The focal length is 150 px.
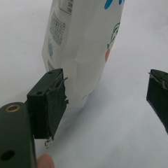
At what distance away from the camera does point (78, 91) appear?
11.1 centimetres

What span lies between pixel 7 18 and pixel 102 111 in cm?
18.2

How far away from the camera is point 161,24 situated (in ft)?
1.028

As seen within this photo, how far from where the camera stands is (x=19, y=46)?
187mm

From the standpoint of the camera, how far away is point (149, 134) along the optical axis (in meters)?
0.145

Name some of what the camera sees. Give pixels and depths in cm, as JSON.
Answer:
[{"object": "bag", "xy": [83, 45], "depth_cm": 9.9}]

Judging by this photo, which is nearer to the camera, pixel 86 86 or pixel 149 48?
pixel 86 86

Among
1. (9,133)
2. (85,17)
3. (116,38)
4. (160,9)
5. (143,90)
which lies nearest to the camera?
(9,133)

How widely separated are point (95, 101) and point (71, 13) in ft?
0.304

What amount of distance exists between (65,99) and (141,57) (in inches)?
6.31

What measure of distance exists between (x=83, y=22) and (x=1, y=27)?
0.159m

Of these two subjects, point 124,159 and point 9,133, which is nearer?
point 9,133

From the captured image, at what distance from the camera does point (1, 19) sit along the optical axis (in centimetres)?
21.2

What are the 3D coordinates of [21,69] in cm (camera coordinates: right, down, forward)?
(-6.6, -1.6, 16.6)

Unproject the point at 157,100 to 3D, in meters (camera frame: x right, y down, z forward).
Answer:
(0.047, 0.010, 0.092)

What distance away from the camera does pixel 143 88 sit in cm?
18.3

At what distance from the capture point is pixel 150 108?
6.52 inches

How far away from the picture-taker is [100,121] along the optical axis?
14.4 cm
